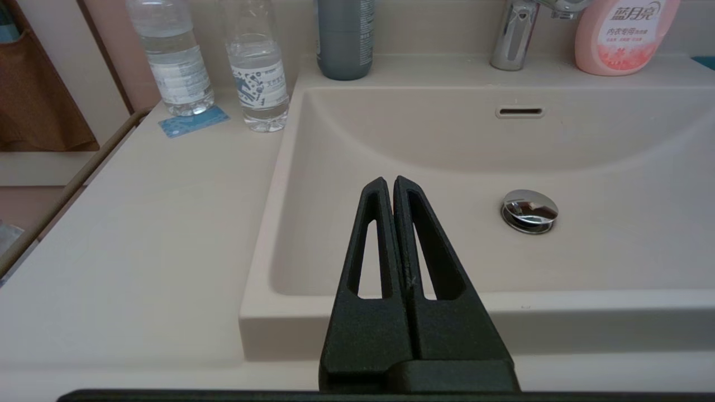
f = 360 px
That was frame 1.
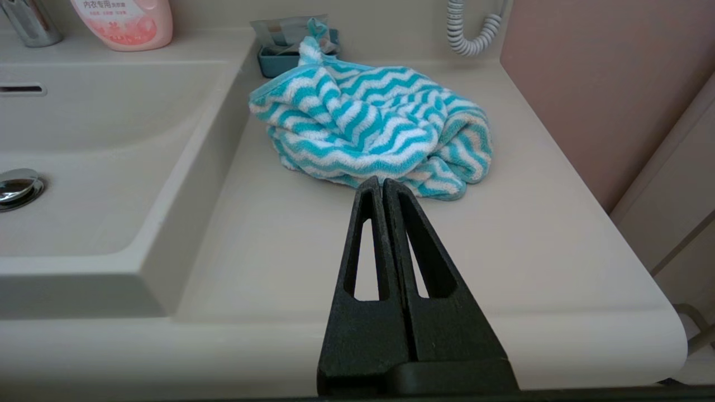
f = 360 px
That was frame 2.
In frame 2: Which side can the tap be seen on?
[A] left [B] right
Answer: A
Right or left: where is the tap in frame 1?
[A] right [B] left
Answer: A
